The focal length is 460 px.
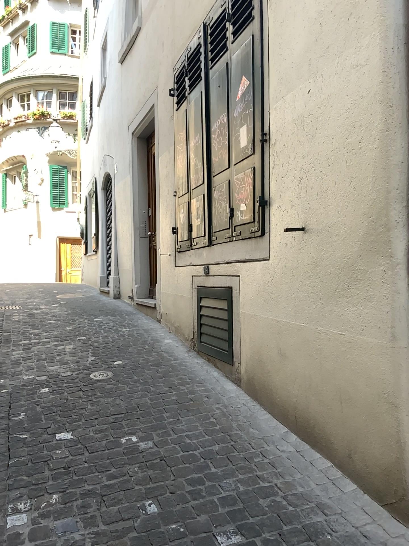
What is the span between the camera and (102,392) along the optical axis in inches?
136

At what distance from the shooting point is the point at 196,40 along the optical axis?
4.40m

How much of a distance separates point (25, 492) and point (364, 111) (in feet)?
7.99

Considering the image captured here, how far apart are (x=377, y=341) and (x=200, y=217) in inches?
97.6

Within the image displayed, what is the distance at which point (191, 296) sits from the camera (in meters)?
4.61

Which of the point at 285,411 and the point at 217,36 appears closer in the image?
the point at 285,411

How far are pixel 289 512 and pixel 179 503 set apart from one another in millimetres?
511

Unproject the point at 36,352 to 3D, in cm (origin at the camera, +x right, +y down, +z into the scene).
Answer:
(-167, 80, 451)

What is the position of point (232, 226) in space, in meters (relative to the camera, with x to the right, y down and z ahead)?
(0.21, -0.36, 3.62)

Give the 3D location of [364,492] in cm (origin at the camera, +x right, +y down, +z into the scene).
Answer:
(77, 107, 221)

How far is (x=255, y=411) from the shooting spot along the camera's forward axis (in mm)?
3105

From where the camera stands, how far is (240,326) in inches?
139

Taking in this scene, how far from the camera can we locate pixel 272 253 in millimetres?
3002

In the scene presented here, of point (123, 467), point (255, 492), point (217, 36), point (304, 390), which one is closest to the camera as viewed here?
point (255, 492)

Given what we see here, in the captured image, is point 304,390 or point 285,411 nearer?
point 304,390

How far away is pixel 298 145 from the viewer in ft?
8.70

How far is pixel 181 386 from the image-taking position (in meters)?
3.59

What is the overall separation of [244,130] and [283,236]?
3.23ft

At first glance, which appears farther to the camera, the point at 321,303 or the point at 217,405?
the point at 217,405

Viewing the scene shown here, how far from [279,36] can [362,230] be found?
57.7 inches

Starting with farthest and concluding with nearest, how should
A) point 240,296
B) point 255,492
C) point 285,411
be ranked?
point 240,296 → point 285,411 → point 255,492

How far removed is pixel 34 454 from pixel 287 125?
7.91ft

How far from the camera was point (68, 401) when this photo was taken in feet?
10.9
